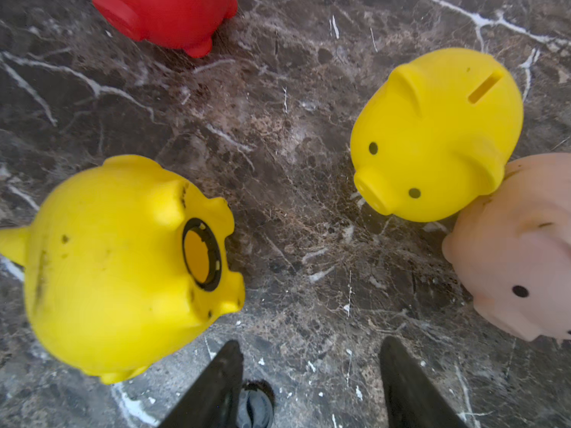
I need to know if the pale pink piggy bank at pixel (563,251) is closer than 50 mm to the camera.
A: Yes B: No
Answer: B: No
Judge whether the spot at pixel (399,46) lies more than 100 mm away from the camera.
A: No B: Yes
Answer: B: Yes
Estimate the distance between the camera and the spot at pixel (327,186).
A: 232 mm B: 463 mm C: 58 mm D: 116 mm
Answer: A: 232 mm
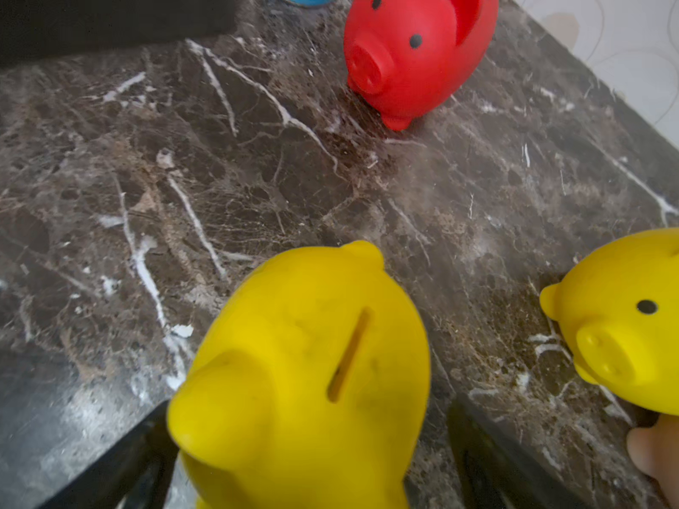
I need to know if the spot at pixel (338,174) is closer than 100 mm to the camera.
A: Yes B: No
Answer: B: No
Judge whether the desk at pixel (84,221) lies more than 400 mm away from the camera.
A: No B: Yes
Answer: A: No
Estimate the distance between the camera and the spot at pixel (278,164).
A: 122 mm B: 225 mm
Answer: B: 225 mm
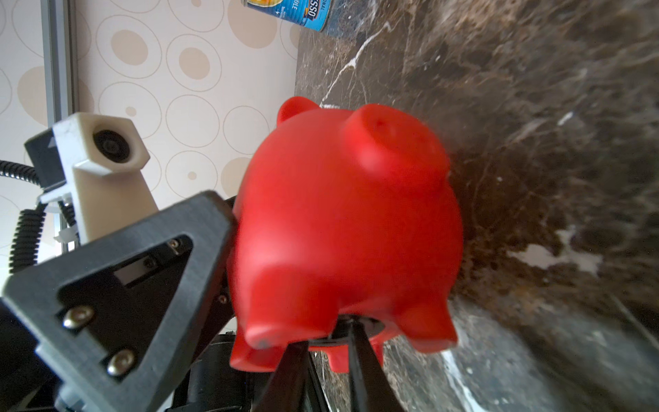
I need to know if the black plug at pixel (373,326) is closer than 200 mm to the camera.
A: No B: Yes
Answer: B: Yes
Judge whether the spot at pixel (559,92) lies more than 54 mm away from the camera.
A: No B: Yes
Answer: B: Yes
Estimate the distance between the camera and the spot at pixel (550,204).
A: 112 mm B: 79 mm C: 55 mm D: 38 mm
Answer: B: 79 mm
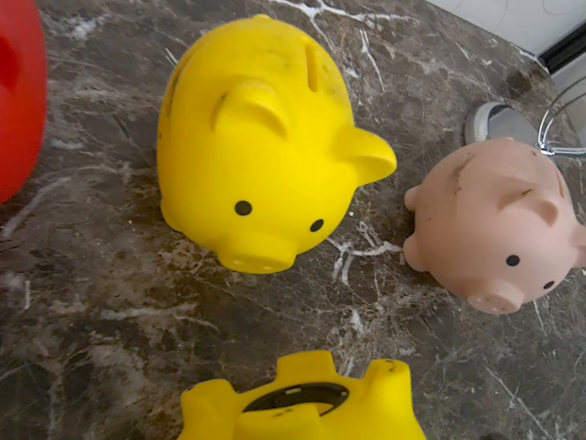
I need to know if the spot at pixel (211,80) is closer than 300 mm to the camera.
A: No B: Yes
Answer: B: Yes
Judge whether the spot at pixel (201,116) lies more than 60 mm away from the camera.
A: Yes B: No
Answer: A: Yes
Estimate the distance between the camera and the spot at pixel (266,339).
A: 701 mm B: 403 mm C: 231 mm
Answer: C: 231 mm
